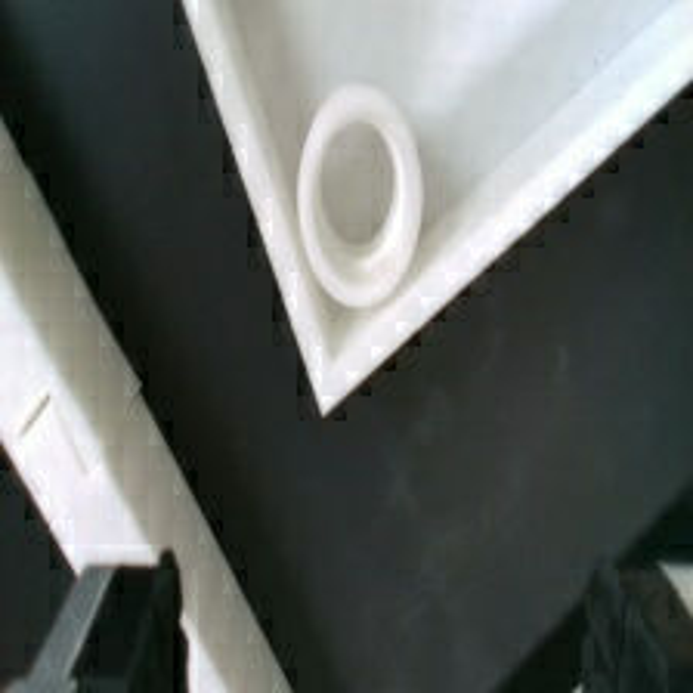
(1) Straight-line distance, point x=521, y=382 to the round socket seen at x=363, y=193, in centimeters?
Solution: 7 cm
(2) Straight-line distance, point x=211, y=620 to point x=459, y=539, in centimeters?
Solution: 9 cm
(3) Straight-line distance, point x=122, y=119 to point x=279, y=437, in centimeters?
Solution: 7 cm
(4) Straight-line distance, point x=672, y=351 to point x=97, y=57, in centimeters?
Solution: 19 cm
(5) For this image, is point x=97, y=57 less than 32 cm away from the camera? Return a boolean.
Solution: true
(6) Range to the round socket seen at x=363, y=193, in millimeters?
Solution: 148 mm
